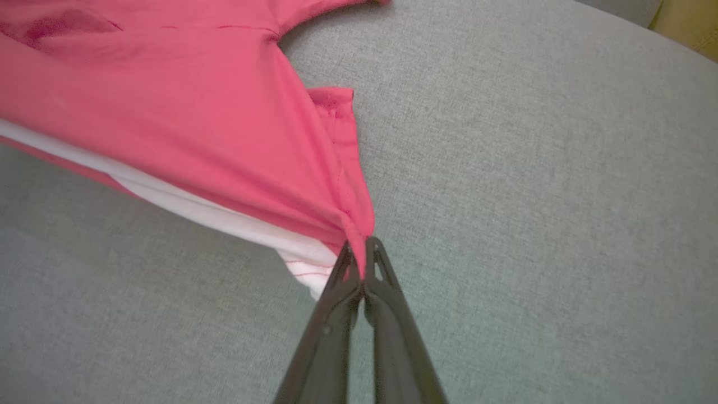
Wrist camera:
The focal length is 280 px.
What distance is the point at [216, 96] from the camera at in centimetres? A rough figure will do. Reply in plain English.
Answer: 16cm, roughly.
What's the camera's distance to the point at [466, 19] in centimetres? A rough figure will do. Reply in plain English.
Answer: Estimated at 22cm.
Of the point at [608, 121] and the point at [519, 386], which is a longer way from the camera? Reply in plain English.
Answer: Looks like the point at [608, 121].
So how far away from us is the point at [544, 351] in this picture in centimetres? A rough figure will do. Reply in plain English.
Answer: Looks like 16cm.
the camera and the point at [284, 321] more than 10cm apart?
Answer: yes
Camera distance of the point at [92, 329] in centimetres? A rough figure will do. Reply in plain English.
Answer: It's about 17cm away.
